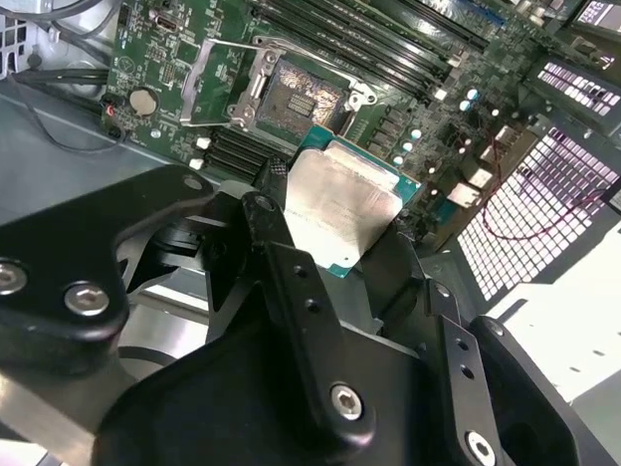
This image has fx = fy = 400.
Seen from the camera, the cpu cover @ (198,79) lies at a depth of 30 cm.
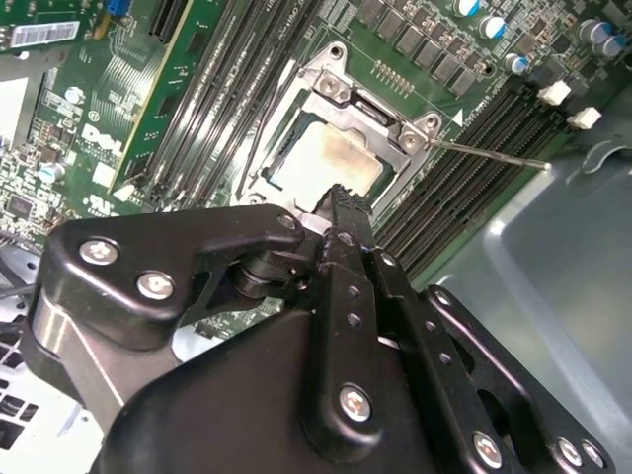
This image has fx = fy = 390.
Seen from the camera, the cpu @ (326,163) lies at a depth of 19 cm.
